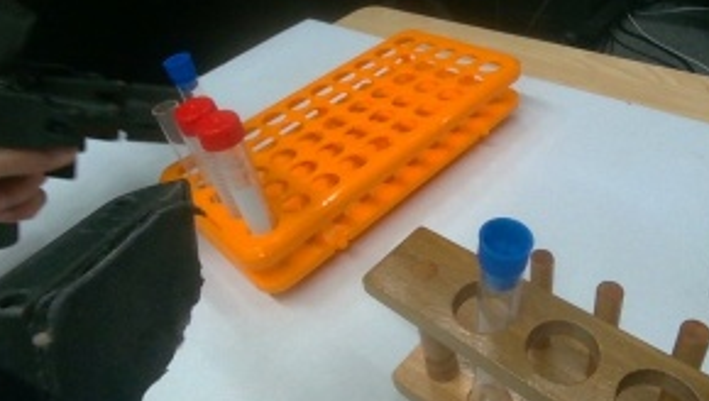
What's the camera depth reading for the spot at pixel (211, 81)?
567 mm
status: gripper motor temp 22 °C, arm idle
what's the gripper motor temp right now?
22 °C
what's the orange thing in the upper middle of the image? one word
Rack
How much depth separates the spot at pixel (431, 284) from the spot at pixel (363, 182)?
119 mm
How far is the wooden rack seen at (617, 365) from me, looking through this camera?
156 mm
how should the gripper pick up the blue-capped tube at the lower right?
Grip it gently near the cap and lift it straight up so it clears the hole without tipping.
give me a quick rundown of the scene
Two racks, one orange and one wooden, sit on a white surface with some capped tubes in them. Dark gripper parts and some fingers show at the left edge. A strip of light wood and some cables are visible at the top right.
